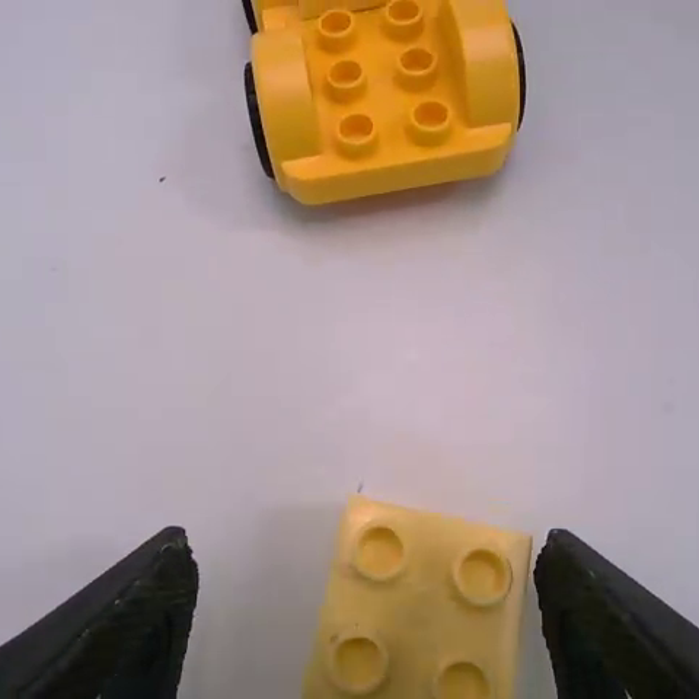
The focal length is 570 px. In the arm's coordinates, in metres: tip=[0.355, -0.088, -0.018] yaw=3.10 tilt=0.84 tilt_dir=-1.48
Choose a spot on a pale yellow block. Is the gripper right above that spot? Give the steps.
Pale yellow block: pixel (427, 624)
Where the gripper would land: (363, 561)
Offset right in the image: about 0.010 m
Offset up in the image: about -0.010 m
Image right, in the arm's axes = (cos(yaw), sin(yaw)) = (cos(3.10), sin(3.10)) = (-0.999, 0.042)
Image up, in the arm's axes = (-sin(yaw), cos(yaw)) = (-0.042, -0.999)
Move = offset right * image right + offset up * image up = 0.010 * (-0.999, 0.042) + (-0.010) * (-0.042, -0.999) = (-0.010, 0.010) m
New position = tip + move = (0.355, -0.088) + (-0.010, 0.010) = (0.345, -0.078) m
Distance to move = sqrt((-0.010)^2 + 0.010^2) = 0.014 m
Lined up (within 0.02 m)? 0.014 < 0.02, so yes
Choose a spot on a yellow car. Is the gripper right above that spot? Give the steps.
Yellow car: pixel (401, 171)
Where the gripper would land: (363, 561)
Offset right in the image: about 0.009 m
Offset up in the image: about 0.078 m
Image right, in the arm's axes = (cos(yaw), sin(yaw)) = (cos(3.10), sin(3.10)) = (-0.999, 0.042)
Image up, in the arm's axes = (-sin(yaw), cos(yaw)) = (-0.042, -0.999)
Move = offset right * image right + offset up * image up = 0.009 * (-0.999, 0.042) + 0.078 * (-0.042, -0.999) = (-0.012, -0.078) m
New position = tip + move = (0.355, -0.088) + (-0.012, -0.078) = (0.343, -0.166) m
Distance to move = sqrt((-0.012)^2 + (-0.078)^2) = 0.079 m
Lined up (within 0.02 m)? 0.079 >= 0.02, so no
